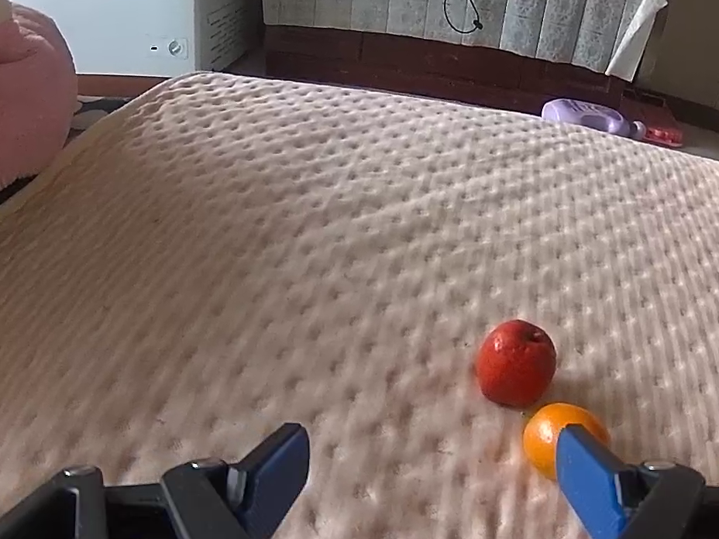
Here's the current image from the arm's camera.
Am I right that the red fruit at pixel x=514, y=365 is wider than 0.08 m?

No.

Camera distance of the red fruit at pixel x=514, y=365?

I'd say 23.0 cm.

